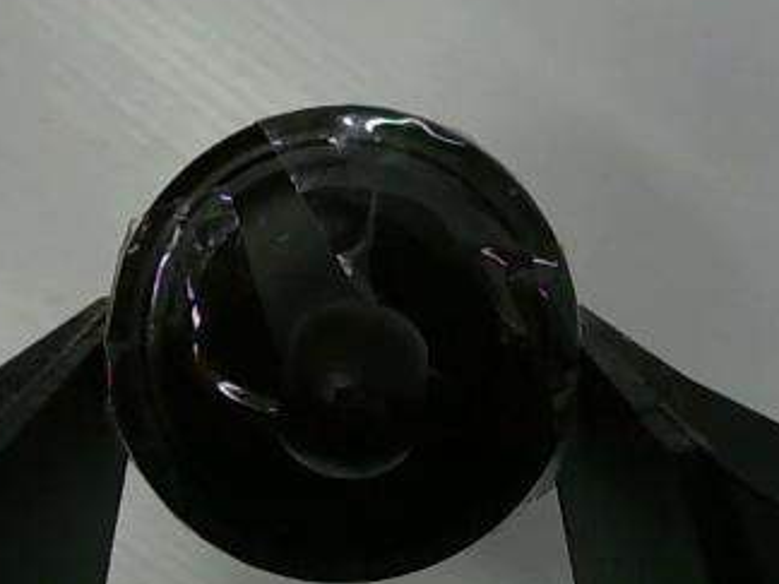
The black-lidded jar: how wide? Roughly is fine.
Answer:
6 centimetres, roughly.
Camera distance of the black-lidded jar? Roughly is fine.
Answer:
About 11 centimetres from the camera.
